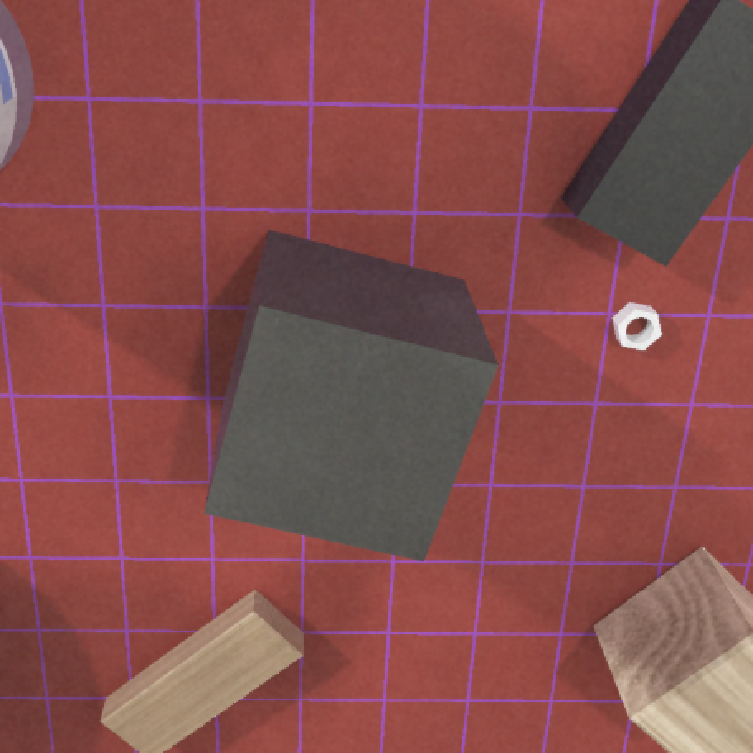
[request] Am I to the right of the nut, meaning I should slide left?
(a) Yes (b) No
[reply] (b) No
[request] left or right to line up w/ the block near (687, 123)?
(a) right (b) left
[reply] (a) right
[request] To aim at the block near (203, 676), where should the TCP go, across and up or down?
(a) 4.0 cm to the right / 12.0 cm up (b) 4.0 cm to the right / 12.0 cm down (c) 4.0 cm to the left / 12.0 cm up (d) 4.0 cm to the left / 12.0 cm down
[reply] (d) 4.0 cm to the left / 12.0 cm down
